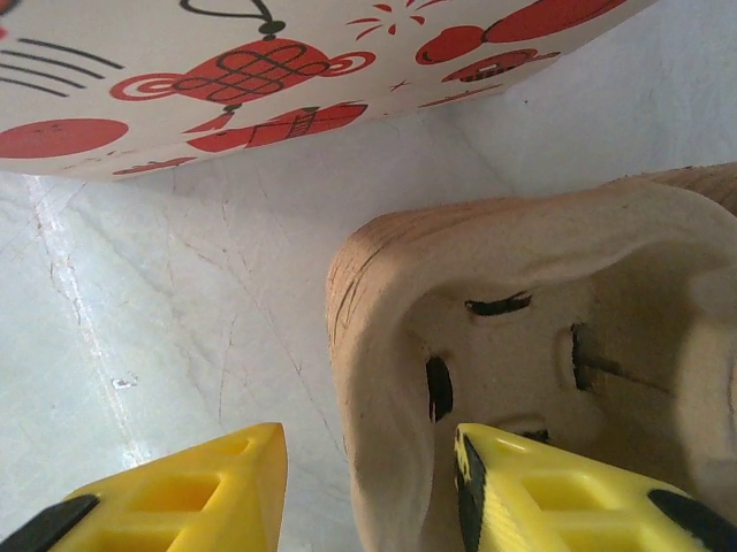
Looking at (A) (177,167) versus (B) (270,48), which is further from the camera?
(A) (177,167)

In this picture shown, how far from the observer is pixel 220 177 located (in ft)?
0.750

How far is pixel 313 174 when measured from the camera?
234mm

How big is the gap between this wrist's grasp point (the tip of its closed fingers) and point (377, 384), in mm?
15

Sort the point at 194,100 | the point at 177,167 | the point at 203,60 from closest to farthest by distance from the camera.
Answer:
the point at 203,60 → the point at 194,100 → the point at 177,167

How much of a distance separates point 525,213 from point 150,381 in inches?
8.37

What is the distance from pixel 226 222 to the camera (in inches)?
9.14

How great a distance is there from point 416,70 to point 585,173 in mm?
153

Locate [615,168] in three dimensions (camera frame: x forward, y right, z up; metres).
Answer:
(0.255, 0.143, 0.062)

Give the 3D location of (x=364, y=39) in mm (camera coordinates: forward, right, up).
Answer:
(107, 0, 57)

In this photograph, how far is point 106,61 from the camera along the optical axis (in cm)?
8.3

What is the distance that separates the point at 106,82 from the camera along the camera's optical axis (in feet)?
0.305

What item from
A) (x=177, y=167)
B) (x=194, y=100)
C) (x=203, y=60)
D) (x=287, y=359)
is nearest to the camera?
(x=203, y=60)

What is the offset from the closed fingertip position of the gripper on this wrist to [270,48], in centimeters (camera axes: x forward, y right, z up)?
(0.5, -2.2, 8.5)

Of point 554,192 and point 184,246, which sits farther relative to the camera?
point 554,192

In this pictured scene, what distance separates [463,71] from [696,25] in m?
0.183

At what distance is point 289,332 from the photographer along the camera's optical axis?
0.800 ft

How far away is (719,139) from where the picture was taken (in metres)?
0.260

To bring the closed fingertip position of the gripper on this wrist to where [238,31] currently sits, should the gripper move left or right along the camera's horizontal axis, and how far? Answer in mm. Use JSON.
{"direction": "left", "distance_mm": 25}

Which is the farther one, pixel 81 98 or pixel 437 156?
pixel 437 156

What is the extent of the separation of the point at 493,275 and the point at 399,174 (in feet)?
0.471

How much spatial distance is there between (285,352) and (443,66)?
0.162m

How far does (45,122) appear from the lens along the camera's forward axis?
106 mm

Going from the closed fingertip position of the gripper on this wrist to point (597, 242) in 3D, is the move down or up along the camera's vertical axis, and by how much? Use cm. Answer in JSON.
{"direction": "up", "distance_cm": 4.4}

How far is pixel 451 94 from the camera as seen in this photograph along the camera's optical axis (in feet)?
0.681

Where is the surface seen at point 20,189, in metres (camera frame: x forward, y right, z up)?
(0.218, -0.167, 0.043)

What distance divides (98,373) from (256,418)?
8.5 cm
